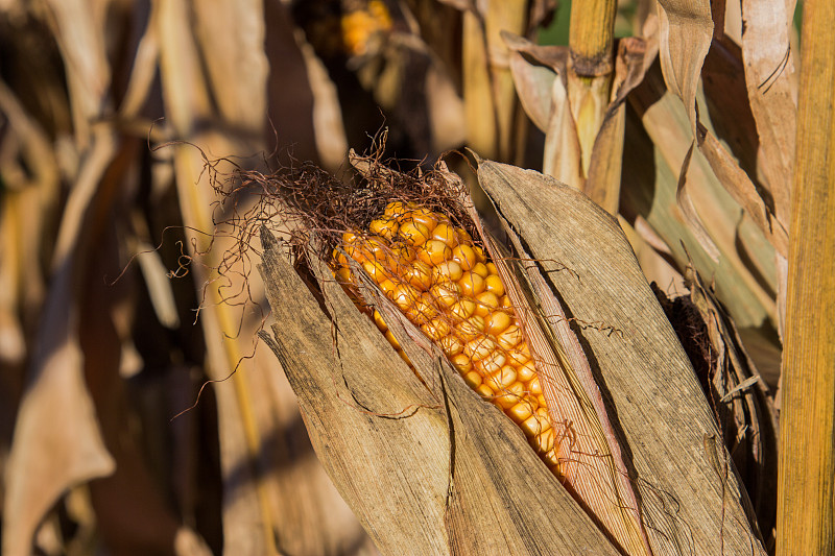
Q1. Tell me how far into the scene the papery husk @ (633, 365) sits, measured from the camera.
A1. 313 millimeters

